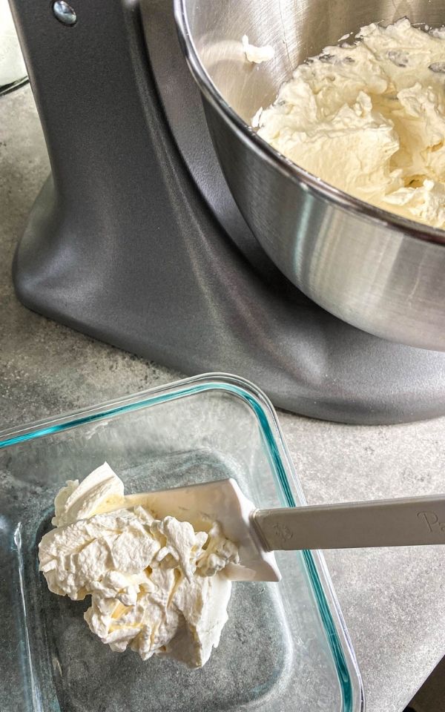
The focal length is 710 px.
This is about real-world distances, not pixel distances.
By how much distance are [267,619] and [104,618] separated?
0.48 ft

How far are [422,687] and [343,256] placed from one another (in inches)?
24.4

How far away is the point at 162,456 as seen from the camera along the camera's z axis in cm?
65

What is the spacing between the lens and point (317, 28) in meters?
0.62

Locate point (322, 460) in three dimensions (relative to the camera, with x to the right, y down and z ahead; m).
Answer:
(0.09, 0.10, 0.65)

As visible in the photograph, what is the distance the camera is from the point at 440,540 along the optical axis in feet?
1.29

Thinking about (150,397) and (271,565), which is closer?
(271,565)

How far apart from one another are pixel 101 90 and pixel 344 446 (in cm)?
37

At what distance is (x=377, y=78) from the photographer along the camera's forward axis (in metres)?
0.62

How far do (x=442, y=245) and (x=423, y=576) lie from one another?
13.8 inches

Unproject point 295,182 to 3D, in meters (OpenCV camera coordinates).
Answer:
(0.04, -0.09, 0.38)

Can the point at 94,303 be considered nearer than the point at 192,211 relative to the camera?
No

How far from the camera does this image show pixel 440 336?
459mm

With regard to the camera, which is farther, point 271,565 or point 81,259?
point 81,259

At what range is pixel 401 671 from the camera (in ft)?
1.82

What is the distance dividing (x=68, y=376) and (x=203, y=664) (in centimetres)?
29

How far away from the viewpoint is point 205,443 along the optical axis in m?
0.65

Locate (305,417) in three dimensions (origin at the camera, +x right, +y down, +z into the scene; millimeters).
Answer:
(78, 59, 670)

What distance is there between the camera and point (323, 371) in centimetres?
62

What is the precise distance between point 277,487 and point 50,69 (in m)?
0.37

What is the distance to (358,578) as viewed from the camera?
600 millimetres
